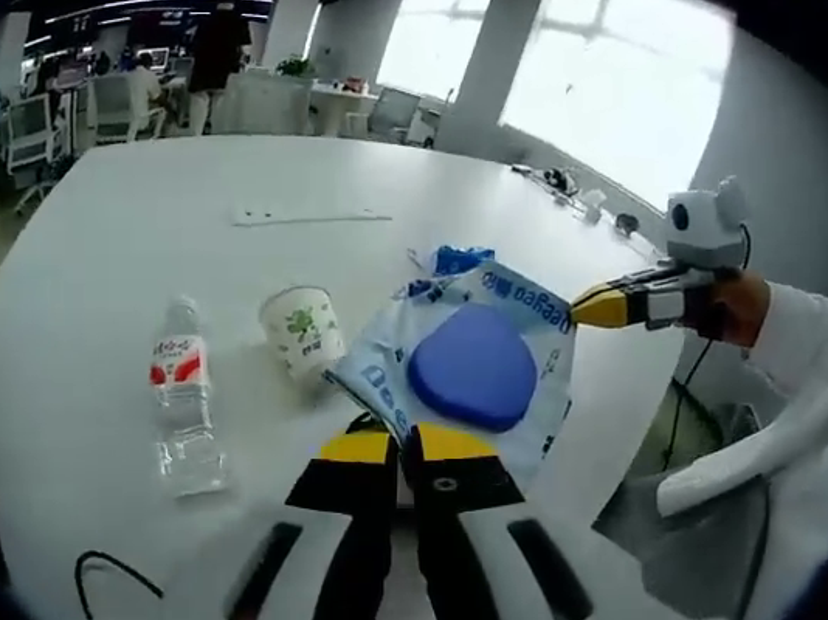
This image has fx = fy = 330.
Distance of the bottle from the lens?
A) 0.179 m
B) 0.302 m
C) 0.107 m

A) 0.179 m

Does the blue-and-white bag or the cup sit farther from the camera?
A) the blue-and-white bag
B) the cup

B) the cup

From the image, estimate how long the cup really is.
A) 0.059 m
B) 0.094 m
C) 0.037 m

B) 0.094 m

